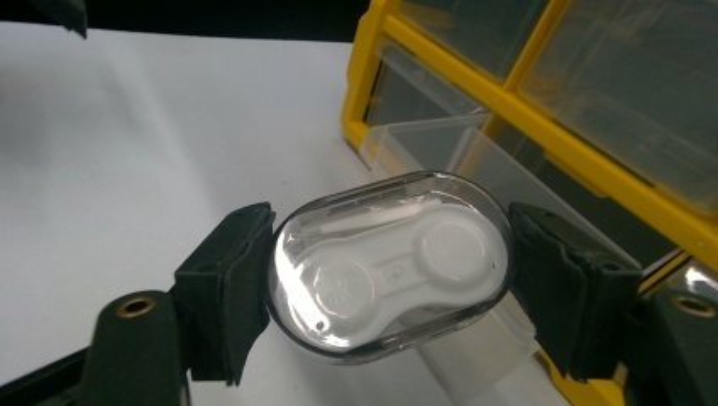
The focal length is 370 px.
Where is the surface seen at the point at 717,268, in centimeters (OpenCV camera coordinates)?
(15.1, 2.8, 15.4)

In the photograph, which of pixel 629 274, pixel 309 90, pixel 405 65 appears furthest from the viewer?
pixel 309 90

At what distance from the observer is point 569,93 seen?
19.4 cm

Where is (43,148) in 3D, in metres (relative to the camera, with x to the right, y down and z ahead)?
(-0.218, -0.038, 0.253)

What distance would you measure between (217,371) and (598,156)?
0.198 meters

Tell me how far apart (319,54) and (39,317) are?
1.437 feet

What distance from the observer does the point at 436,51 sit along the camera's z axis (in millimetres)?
254

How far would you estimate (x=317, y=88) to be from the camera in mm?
433

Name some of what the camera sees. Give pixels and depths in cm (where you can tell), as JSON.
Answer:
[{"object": "clear oval case", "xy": [390, 263]}, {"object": "drawer", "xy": [458, 148], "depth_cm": 22.9}]

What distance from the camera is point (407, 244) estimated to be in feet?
0.255

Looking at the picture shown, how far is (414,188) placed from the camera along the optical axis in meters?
0.085

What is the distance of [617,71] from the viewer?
17.5 cm

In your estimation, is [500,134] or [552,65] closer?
[552,65]

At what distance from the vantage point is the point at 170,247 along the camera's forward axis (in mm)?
221

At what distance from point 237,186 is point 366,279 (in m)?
0.225

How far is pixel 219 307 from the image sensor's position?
2.52 inches

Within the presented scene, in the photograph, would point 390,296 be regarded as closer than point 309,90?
Yes

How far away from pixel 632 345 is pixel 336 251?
0.056 metres
